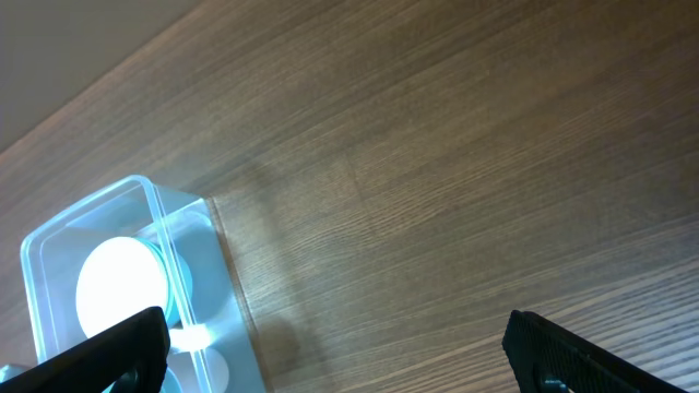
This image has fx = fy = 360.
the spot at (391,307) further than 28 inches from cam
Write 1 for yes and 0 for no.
0
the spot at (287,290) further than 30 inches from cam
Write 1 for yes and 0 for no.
0
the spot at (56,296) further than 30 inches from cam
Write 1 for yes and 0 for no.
0
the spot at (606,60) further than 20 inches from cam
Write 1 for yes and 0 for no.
0
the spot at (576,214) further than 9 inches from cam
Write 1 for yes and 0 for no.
1
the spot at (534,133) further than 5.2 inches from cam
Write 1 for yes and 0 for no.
1
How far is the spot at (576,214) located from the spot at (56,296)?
21 inches.
